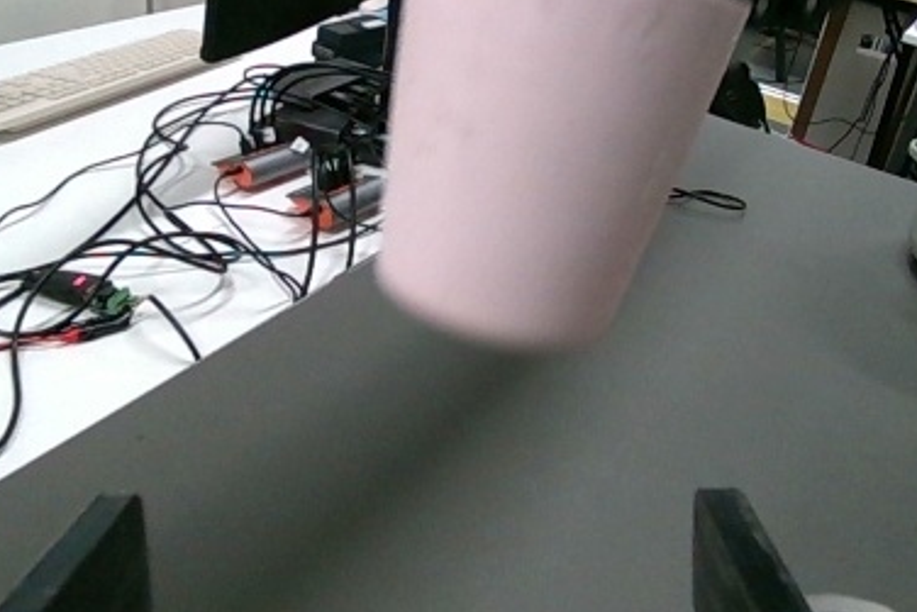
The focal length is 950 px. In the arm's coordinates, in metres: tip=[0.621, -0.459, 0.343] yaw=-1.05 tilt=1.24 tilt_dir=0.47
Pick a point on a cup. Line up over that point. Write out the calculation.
Cup: at (559, 69)
Going straight down, the gripper lands: below the image
Error right in the image ~ 0.017 m
Error up in the image ~ 0.070 m
Image right, in the arm's axes = (cos(yaw), sin(yaw)) = (cos(-1.05), sin(-1.05)) = (0.498, -0.867)
Image up, in the arm's axes = (-sin(yaw), cos(yaw)) = (0.867, 0.498)
Move = error right * image right + error up * image up = 0.017 * (0.498, -0.867) + 0.070 * (0.867, 0.498) = (0.069, 0.020) m
New position = tip + move = (0.621, -0.459) + (0.069, 0.020) = (0.690, -0.439) m
Length of the move = sqrt(0.069**2 + 0.020**2) = 0.072 m
Lined up before moving (within 0.02 m)? 0.072 >= 0.02, so no
